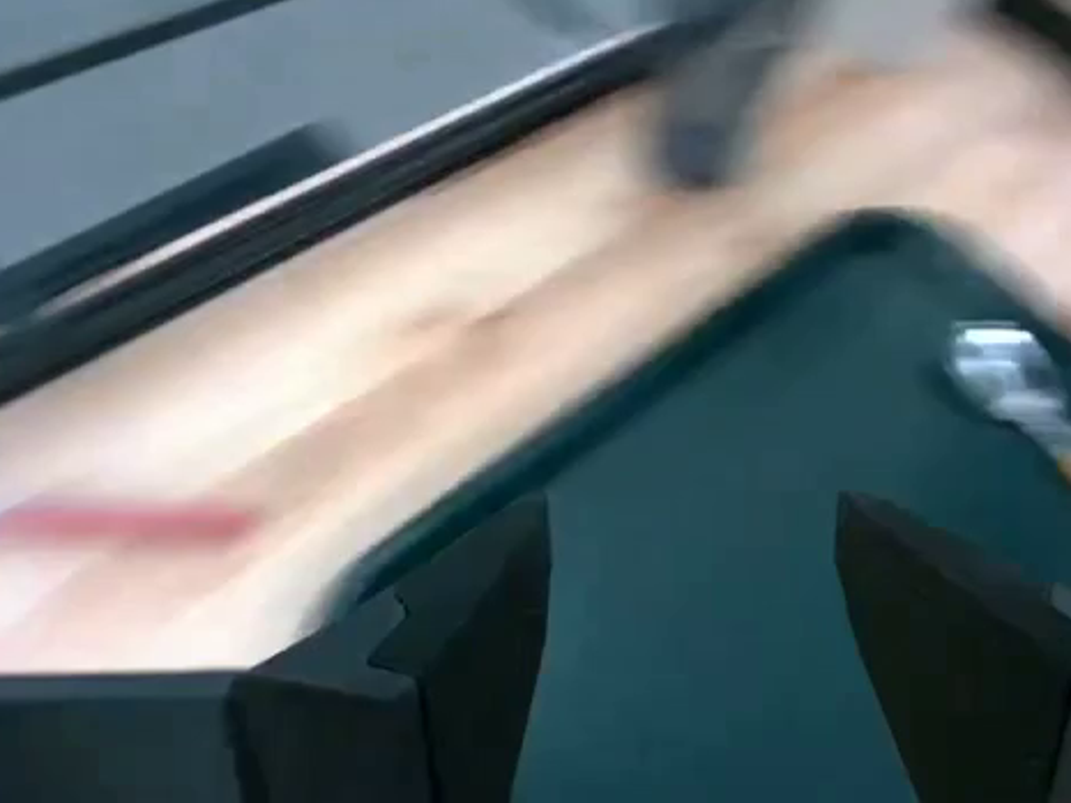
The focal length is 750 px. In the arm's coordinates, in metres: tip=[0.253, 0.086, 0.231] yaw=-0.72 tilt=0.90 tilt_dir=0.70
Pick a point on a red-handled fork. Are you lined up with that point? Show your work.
Red-handled fork: pixel (120, 521)
Spot straight below the gripper: (546, 730)
Gap right in the picture ≈ -0.196 m
Gap up in the picture ≈ 0.084 m
Picture right, in the arm's axes = (cos(yaw), sin(yaw)) = (cos(-0.72), sin(-0.72)) = (0.752, -0.659)
Picture up, in the arm's axes = (-sin(yaw), cos(yaw)) = (0.659, 0.752)
Move = gap right · picture right + gap up · picture up = -0.196 · (0.752, -0.659) + 0.084 · (0.659, 0.752) = (-0.092, 0.192) m
New position = tip + move = (0.253, 0.086) + (-0.092, 0.192) = (0.161, 0.278) m
Length of the move = √((-0.092)² + 0.192²) = 0.213 m
Lined up (within 0.02 m)? 0.213 ≥ 0.02, so no
